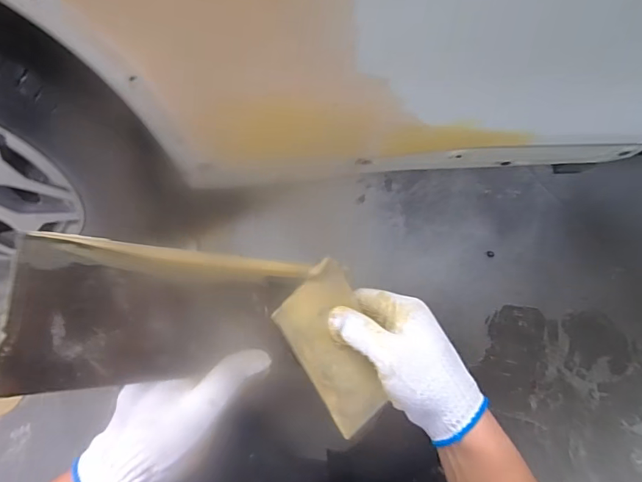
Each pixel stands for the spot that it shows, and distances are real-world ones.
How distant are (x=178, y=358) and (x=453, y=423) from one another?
0.21 m

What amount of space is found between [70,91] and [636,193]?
1.44m

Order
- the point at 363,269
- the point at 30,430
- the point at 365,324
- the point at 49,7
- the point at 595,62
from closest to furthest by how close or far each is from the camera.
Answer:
1. the point at 365,324
2. the point at 49,7
3. the point at 595,62
4. the point at 30,430
5. the point at 363,269

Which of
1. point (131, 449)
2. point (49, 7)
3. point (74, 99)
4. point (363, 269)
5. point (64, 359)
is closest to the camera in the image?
point (64, 359)

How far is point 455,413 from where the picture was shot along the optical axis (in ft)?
1.16

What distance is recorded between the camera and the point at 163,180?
0.71 metres

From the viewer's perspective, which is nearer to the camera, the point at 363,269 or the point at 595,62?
the point at 595,62

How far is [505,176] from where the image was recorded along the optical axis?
116.9 cm

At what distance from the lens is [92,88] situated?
572 millimetres

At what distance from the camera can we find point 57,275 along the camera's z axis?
8.90 inches

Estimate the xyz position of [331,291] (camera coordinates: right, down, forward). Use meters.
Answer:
(0.009, 0.043, 0.383)

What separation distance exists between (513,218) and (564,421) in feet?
1.48

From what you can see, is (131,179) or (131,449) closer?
(131,449)

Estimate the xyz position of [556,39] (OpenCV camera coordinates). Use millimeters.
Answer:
(350, -301, 710)

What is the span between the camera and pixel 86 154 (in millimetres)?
624

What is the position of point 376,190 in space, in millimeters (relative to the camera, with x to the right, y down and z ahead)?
(135, -125, 1138)

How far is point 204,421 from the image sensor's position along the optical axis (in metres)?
0.30

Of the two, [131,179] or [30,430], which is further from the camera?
[30,430]

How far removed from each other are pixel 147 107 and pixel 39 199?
361mm

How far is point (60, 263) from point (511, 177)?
113.3cm

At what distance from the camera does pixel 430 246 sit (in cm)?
109.5

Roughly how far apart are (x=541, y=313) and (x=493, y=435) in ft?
2.36

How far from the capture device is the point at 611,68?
671mm
